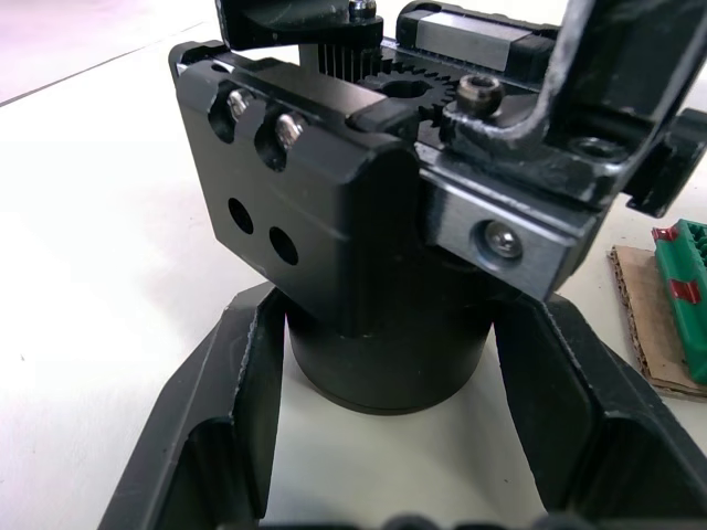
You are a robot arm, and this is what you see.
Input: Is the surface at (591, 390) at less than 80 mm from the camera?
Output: Yes.
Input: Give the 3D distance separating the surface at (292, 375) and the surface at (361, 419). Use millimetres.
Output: 18 mm.
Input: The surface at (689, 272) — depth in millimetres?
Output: 113 mm.
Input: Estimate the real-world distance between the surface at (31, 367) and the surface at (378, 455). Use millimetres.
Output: 81 mm.
